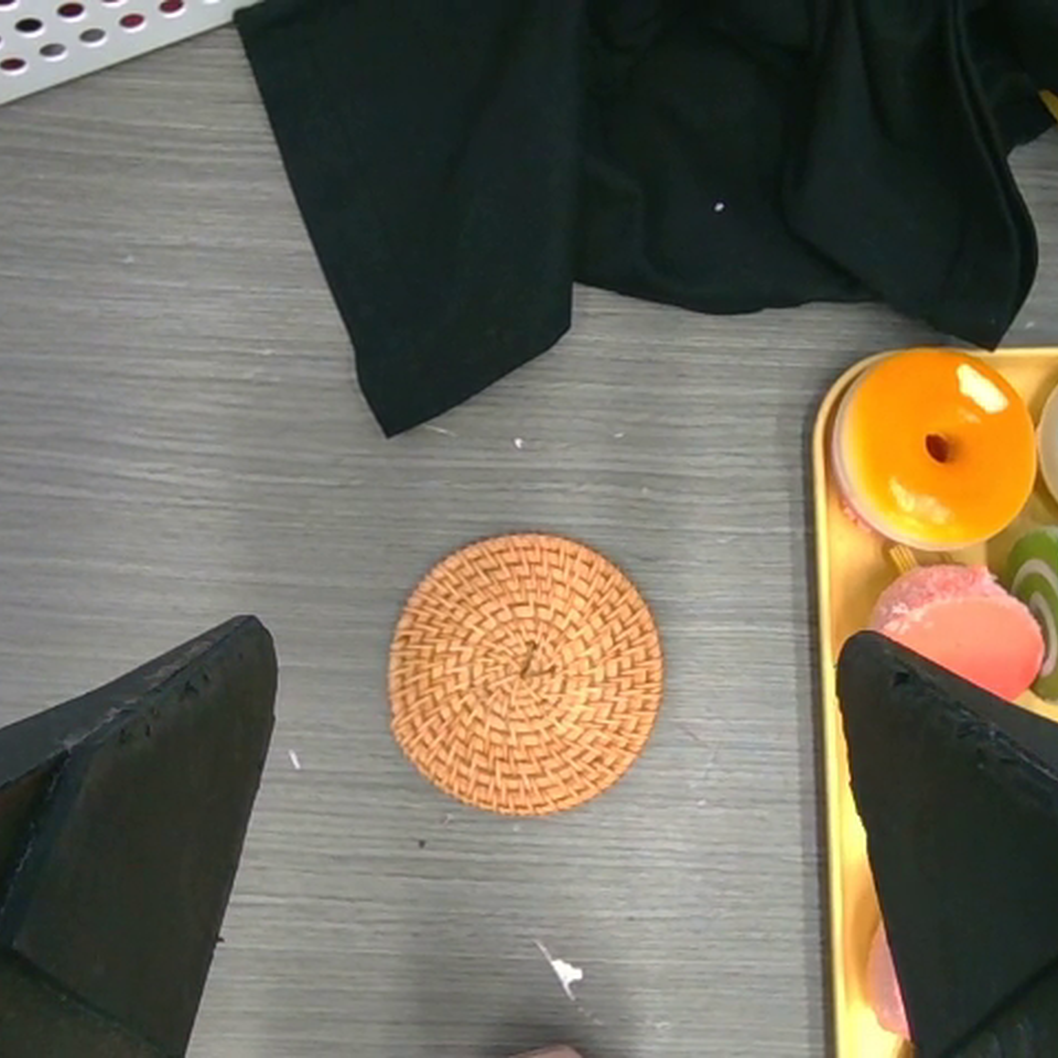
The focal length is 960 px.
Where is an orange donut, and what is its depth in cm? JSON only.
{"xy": [933, 428], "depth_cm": 31.7}
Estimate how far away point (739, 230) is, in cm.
33.1
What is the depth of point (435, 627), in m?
0.34
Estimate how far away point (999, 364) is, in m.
0.35
